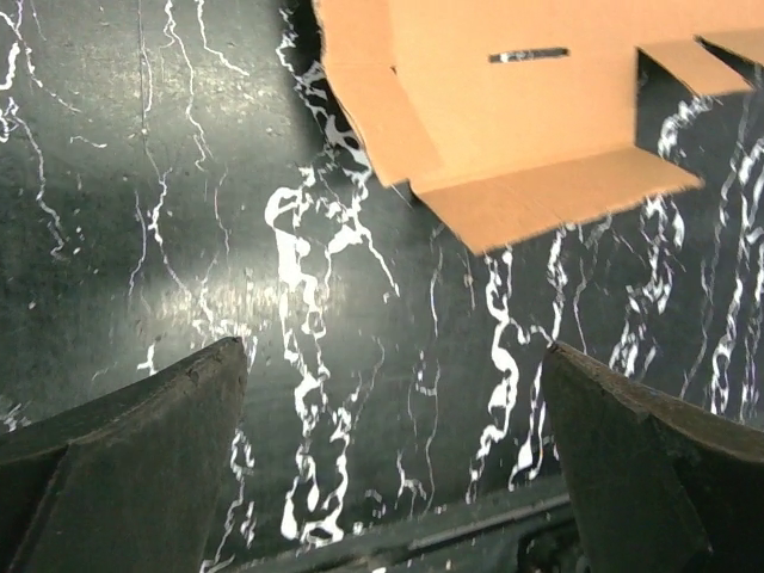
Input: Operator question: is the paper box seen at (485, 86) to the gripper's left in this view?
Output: No.
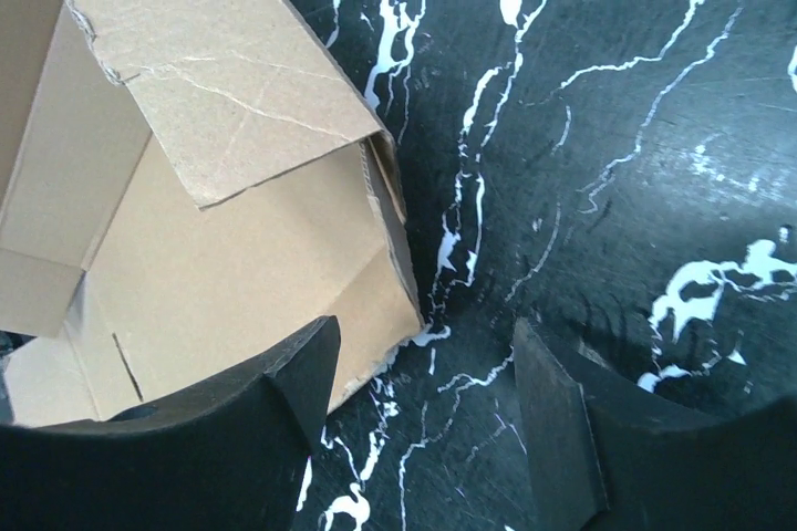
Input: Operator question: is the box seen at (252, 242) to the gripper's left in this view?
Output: Yes.
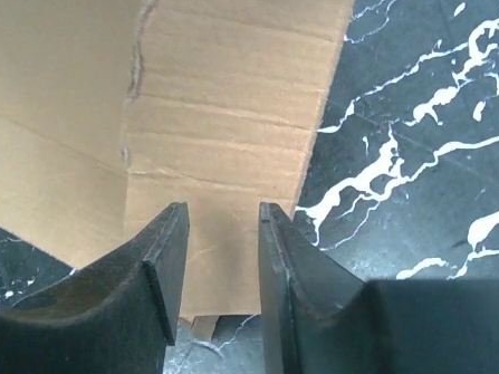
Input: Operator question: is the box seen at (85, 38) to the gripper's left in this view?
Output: Yes.
